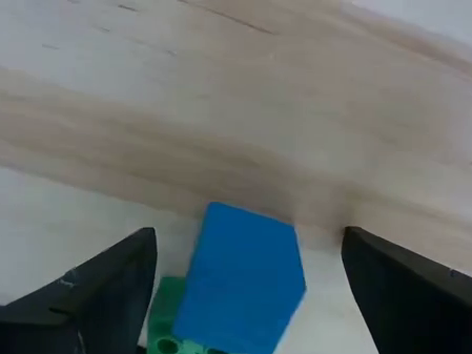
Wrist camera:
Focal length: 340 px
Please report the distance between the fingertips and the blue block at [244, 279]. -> 1.7 centimetres
